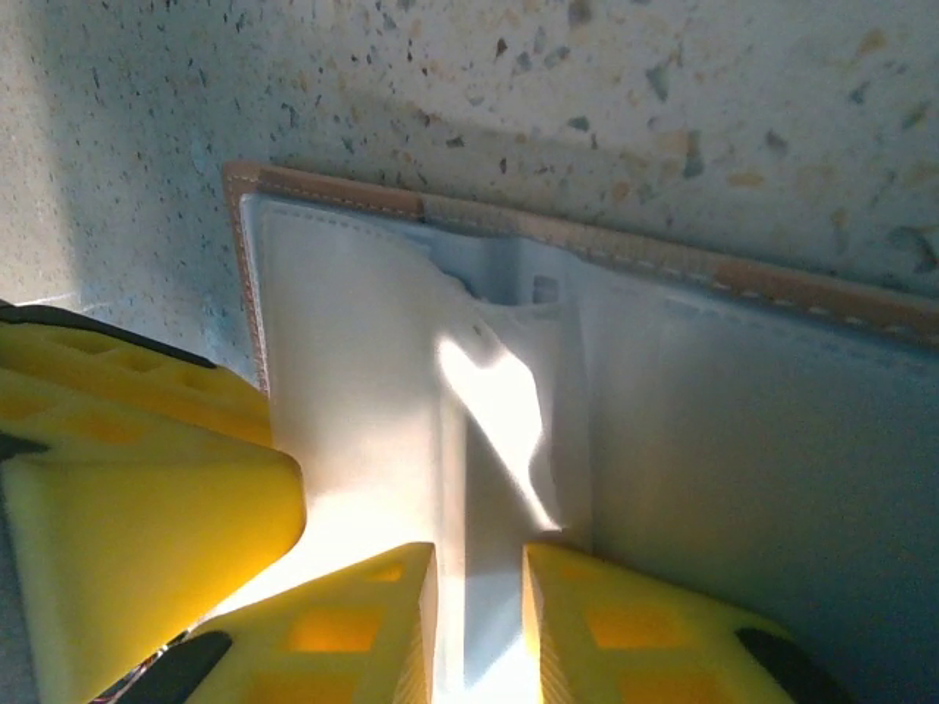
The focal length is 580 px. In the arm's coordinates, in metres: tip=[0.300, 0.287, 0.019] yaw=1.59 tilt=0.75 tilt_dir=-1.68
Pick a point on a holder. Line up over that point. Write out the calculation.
Holder: at (734, 484)
Spot straight below the gripper: (494, 560)
Gap right in the image: about 0.035 m
Gap up in the image: about 0.028 m
Image right, in the arm's axes = (cos(yaw), sin(yaw)) = (cos(1.59), sin(1.59)) = (-0.019, 1.000)
Image up, in the arm's axes = (-sin(yaw), cos(yaw)) = (-1.000, -0.019)
Move = gap right * image right + gap up * image up = 0.035 * (-0.019, 1.000) + 0.028 * (-1.000, -0.019) = (-0.029, 0.034) m
Goal = tip + move = (0.300, 0.287) + (-0.029, 0.034) = (0.271, 0.321) m
Length of the move = sqrt((-0.029)^2 + 0.034^2) = 0.045 m
Lined up before the move (within 0.02 m)? 0.045 >= 0.02, so no
